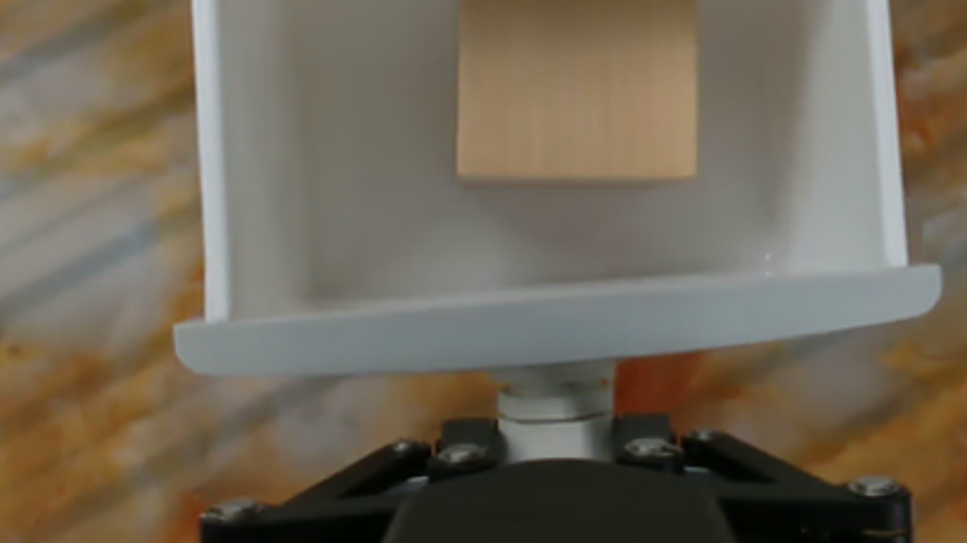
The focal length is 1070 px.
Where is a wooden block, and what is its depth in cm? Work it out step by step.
Pixel: (574, 55)
Edges: (460, 55), (695, 60)
Span in pixels = sqrt((695 - 460)^2 + (60 - 55)^2) = 235 px
True span ≈ 5.9 cm
Depth = focal length * true span / span in pixels = 1070 * 5.9 / 235 = 26.9 cm
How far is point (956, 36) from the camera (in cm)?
44.2
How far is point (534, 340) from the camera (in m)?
0.22
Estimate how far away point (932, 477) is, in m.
0.43
